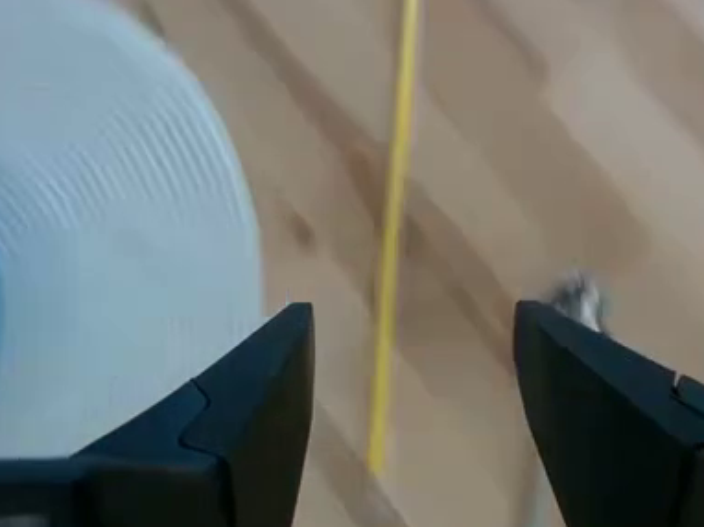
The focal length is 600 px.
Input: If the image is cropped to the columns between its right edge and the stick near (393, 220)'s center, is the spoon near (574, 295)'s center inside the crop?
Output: Yes.
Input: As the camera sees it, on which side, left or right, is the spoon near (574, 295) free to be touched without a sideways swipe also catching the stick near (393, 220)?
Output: Right.
